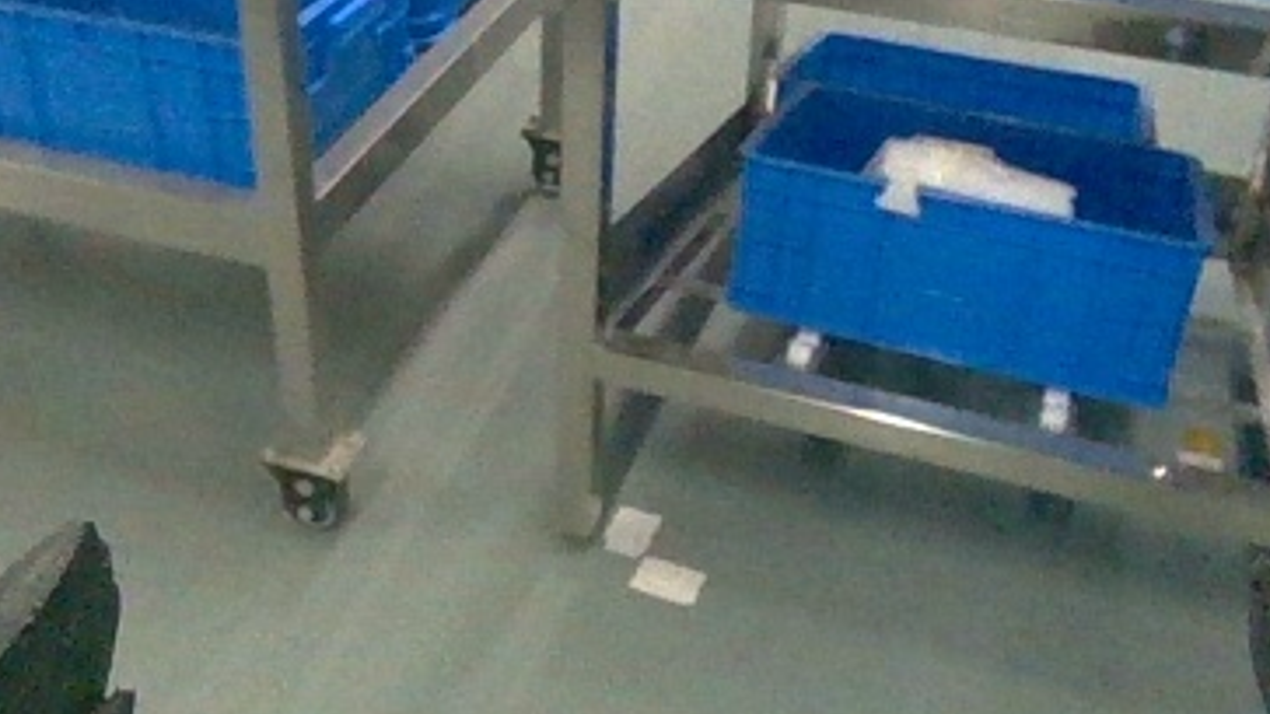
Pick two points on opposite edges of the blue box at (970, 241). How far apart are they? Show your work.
Actual span ~ 41.1 cm
Endpoints: (742, 196), (1195, 287)
Span in pixels = sqrt((1195 - 742)**2 + (287 - 196)**2) = 462 px
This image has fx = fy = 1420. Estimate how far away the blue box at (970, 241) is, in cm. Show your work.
Depth = focal length * actual span / span in pixels = 1420 * 41.1 / 462 = 126.3 cm
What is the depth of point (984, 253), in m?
1.293
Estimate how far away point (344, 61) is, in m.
1.416
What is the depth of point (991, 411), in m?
1.426
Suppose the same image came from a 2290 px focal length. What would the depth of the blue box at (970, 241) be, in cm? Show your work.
Depth = focal length * actual span / span in pixels = 2290 * 41.1 / 462 = 203.7 cm
